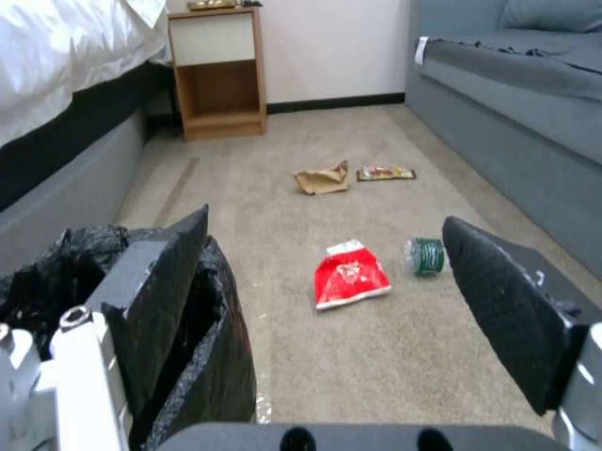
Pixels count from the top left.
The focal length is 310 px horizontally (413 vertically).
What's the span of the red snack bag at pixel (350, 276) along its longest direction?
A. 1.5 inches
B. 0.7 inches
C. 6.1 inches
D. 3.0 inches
C
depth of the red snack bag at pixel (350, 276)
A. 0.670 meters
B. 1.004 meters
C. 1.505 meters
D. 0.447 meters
A
